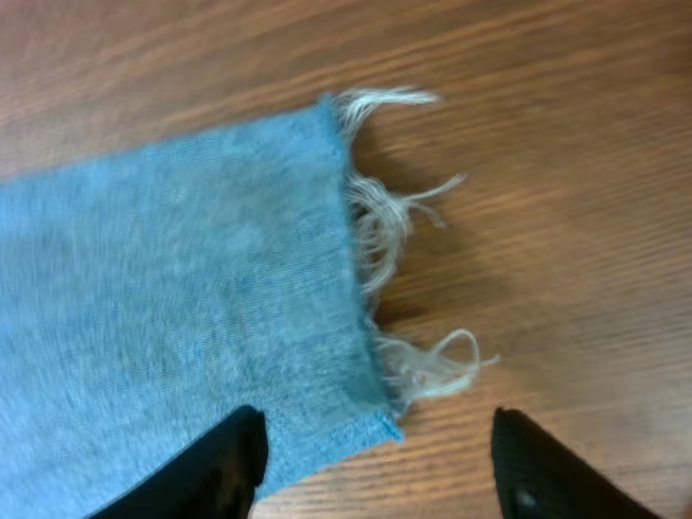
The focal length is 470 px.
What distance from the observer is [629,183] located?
0.420ft

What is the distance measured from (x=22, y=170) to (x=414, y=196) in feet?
0.452

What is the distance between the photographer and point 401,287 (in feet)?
0.482

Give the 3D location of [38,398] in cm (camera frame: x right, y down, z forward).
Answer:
(-11.3, 5.1, 17.9)

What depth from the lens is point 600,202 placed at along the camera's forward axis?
0.131 meters

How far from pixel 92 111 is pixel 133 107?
0.015 metres

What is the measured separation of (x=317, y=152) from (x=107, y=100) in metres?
0.074

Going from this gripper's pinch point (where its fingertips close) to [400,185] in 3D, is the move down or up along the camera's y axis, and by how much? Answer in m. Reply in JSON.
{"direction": "up", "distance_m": 0.057}

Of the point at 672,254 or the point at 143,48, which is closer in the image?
the point at 672,254

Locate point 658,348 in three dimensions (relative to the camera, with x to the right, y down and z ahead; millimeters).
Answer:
(93, 27, 132)

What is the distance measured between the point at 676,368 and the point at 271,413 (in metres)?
0.127

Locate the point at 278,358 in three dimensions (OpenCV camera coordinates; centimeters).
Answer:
(-2.2, 3.3, 15.6)

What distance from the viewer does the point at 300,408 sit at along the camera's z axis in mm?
156

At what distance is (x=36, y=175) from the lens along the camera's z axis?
0.170 metres

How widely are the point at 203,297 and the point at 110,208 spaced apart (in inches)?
1.77

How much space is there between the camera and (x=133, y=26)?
0.155 m

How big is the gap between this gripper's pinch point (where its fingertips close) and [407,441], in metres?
0.066

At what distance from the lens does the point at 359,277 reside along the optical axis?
0.149 m

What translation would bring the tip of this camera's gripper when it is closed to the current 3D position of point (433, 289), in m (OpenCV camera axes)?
(0.021, -0.025, 0.050)

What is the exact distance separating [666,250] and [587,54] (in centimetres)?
6.1

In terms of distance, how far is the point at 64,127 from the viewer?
6.50 inches

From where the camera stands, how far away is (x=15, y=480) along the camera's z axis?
0.618 ft

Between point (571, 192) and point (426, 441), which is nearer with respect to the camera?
point (571, 192)

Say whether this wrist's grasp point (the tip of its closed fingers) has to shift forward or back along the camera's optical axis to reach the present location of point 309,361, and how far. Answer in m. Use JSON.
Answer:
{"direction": "forward", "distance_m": 0.059}
